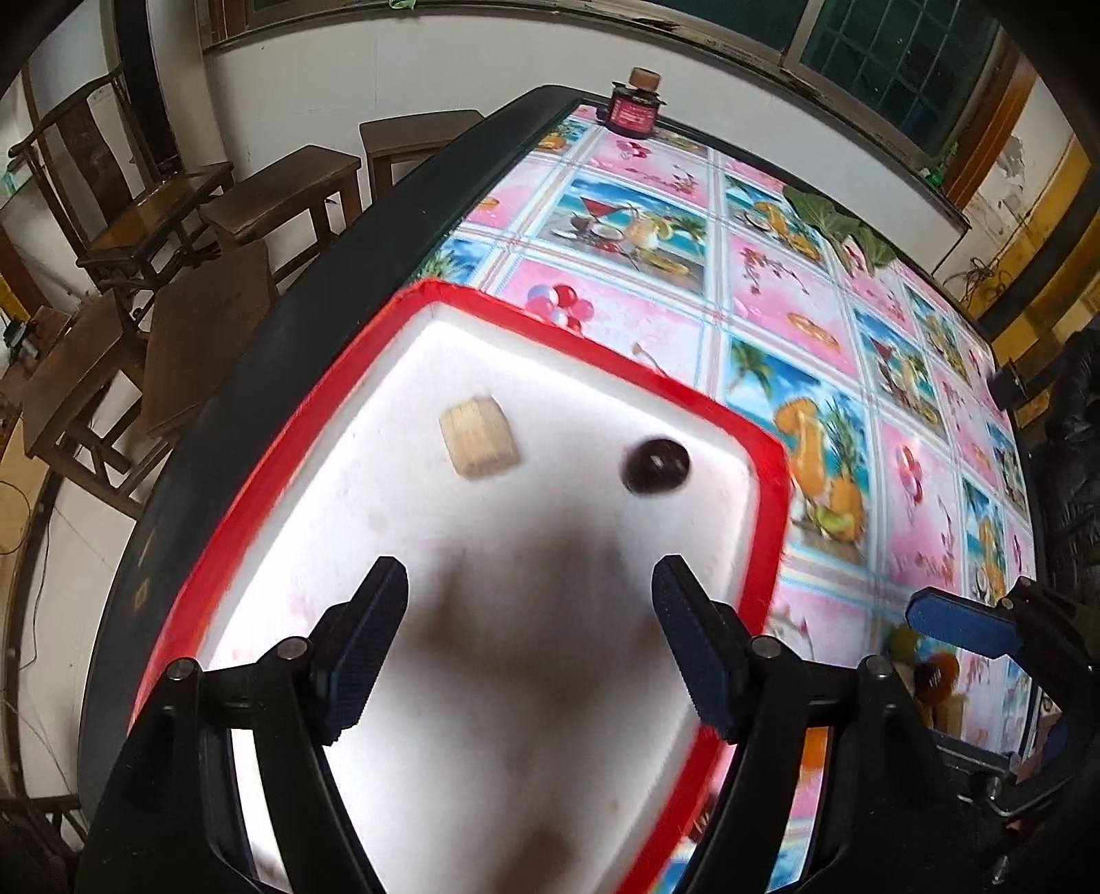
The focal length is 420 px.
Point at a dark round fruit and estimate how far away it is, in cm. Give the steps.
Pixel: (656, 466)
Opposite edges: (621, 469), (690, 463)
Apparent span = √((690 − 621)² + (469 − 463)²) = 69 px
Actual span ≈ 3.1 cm
Distance from the camera = focal length × actual span ÷ apparent span = 420 × 3.1 ÷ 69 = 18.9 cm
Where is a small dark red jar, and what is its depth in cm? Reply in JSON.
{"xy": [633, 104], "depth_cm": 34.7}
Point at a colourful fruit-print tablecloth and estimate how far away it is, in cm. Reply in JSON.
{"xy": [776, 289], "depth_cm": 28.7}
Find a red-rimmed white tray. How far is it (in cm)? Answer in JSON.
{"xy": [590, 351], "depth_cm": 19.3}
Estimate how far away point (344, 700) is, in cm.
6.6
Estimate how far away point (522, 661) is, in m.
0.151
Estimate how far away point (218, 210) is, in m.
0.681
